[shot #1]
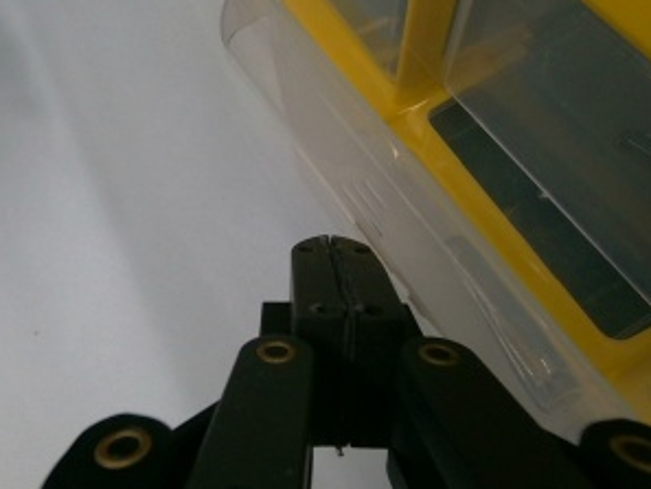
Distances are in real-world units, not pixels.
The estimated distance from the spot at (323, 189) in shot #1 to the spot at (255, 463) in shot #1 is 15.6 cm.
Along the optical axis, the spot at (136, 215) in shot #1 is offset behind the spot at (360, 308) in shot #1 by 11.5 cm.
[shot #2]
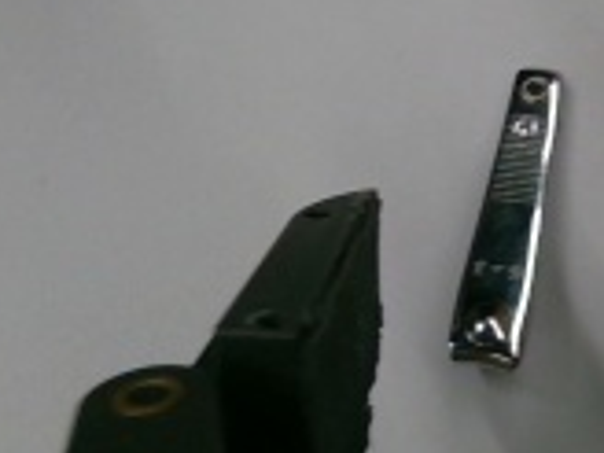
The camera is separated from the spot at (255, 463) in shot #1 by 5.3 cm.
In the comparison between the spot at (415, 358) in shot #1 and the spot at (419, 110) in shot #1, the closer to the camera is the spot at (415, 358) in shot #1.
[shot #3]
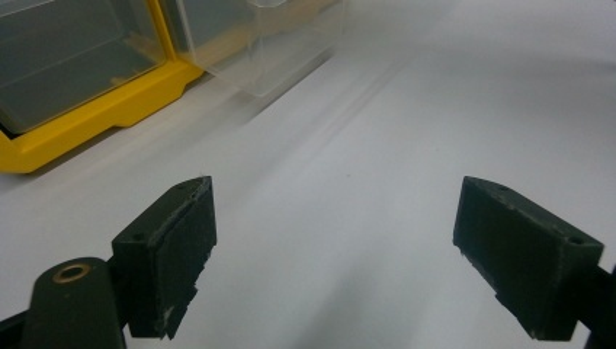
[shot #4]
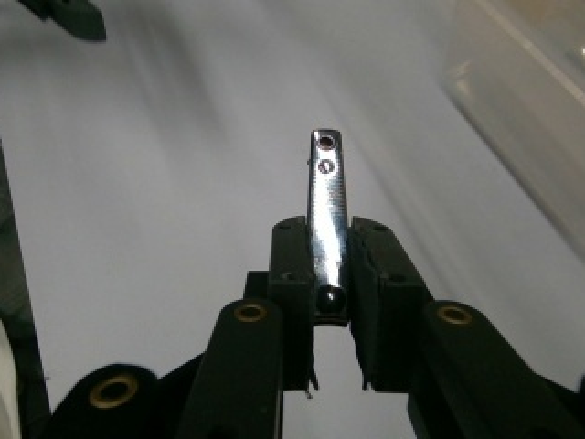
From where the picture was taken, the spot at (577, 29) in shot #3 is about 36.2 cm away.
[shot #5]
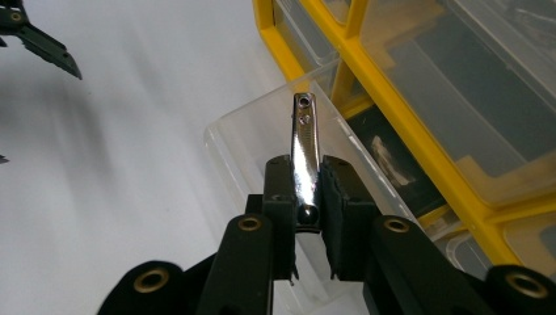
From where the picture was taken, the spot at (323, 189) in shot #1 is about 20.1 cm away.
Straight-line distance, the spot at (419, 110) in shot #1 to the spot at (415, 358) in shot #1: 13.6 cm.
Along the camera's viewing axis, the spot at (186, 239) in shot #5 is 25.2 cm out.
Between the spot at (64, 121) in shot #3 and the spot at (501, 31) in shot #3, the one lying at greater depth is the spot at (501, 31) in shot #3.
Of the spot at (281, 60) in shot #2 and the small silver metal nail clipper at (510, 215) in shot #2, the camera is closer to the small silver metal nail clipper at (510, 215) in shot #2.
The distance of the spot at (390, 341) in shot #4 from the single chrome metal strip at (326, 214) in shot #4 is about 3.3 cm.
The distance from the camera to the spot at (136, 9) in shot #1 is 24.5 cm.
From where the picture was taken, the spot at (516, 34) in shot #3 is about 35.3 cm away.
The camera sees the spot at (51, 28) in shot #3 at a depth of 19.1 cm.
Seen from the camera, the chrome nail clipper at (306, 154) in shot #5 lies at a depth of 9.2 cm.
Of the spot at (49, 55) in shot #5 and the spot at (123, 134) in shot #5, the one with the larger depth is the spot at (123, 134) in shot #5.
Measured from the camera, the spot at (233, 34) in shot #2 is 17.9 cm away.
